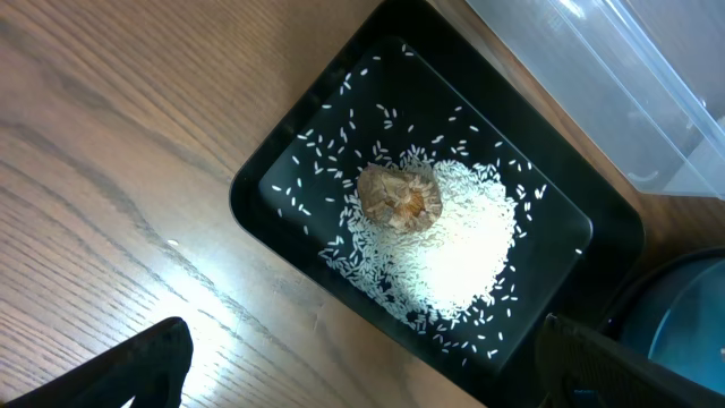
Input: Is 700 millimetres more than the distance from the fingertips to the shallow black tray seen at [582, 214]? Reply YES or NO.
Output: YES.
